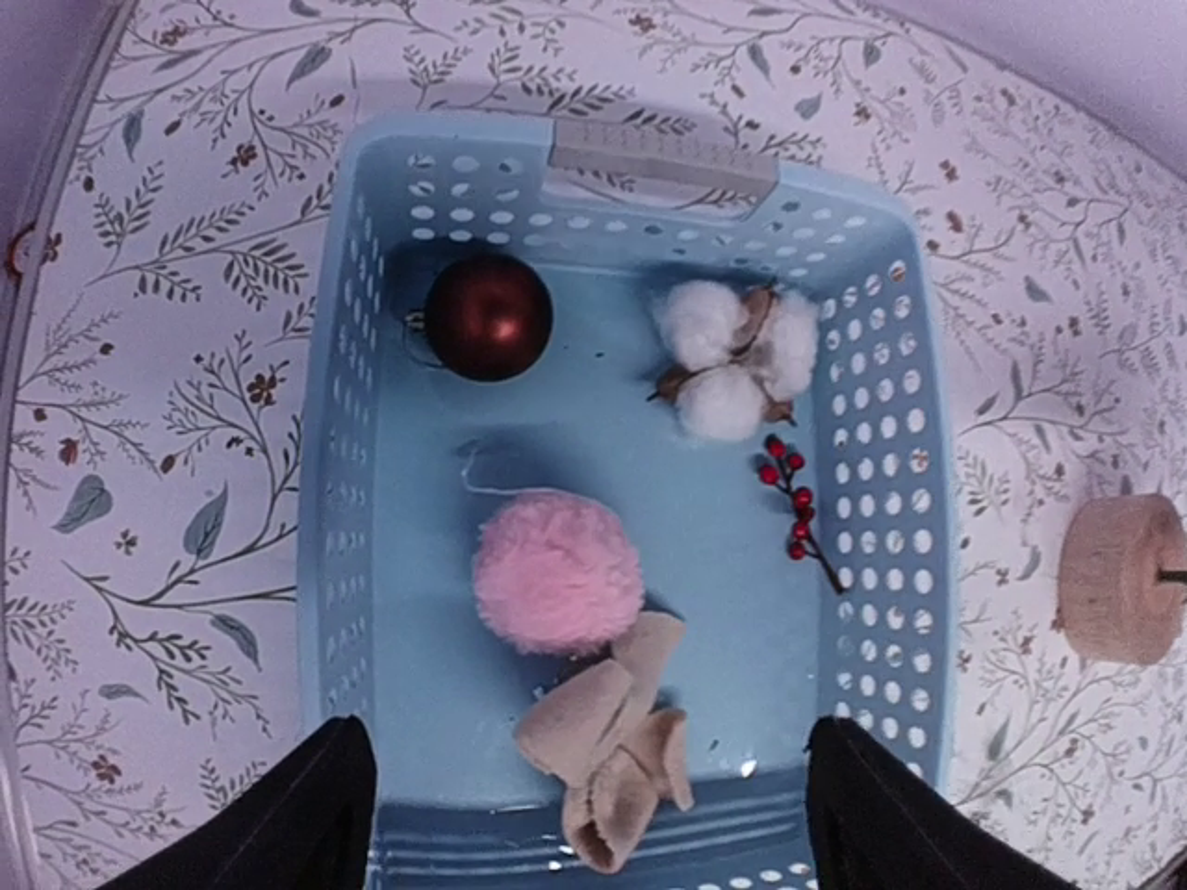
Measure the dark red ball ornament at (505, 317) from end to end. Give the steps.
Actual span ≈ 4.7 cm
Endpoints: (423, 317), (551, 317)
Span in pixels = 551 - 423 = 128 px
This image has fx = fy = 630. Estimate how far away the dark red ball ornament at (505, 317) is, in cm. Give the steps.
Distance from the camera = focal length · actual span / span in pixels = 630 · 4.7 / 128 = 23.1 cm
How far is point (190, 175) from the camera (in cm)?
23.6
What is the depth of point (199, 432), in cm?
22.3
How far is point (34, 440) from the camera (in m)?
0.203
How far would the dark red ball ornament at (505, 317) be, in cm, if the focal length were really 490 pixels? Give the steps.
Distance from the camera = focal length · actual span / span in pixels = 490 · 4.7 / 128 = 18.0 cm
